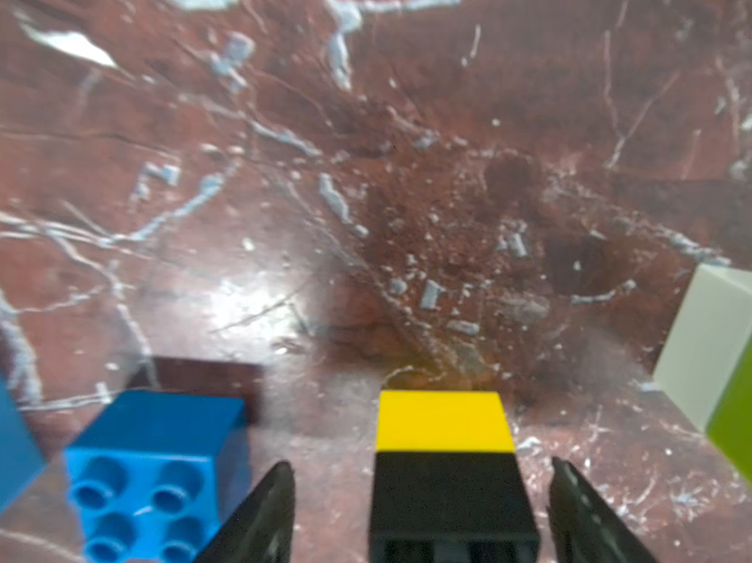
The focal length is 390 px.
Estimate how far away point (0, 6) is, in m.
0.073
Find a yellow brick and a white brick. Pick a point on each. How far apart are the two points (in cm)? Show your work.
Yellow brick: pixel (442, 419), depth ≈ 9.0 cm
White brick: pixel (714, 327), depth ≈ 8.8 cm
Difference in the image plane ≈ 6.5 cm
Depth difference = 9.0 - 8.8 = 0.2 cm
Distance = √(difference in the image plane² + depth difference²) = √(6.5² + 0.2²) = 6.5 cm
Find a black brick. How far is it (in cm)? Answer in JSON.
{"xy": [451, 494], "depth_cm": 7.4}
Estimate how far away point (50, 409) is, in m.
0.104
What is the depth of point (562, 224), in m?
0.091
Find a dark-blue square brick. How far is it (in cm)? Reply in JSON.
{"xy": [152, 475], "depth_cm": 8.7}
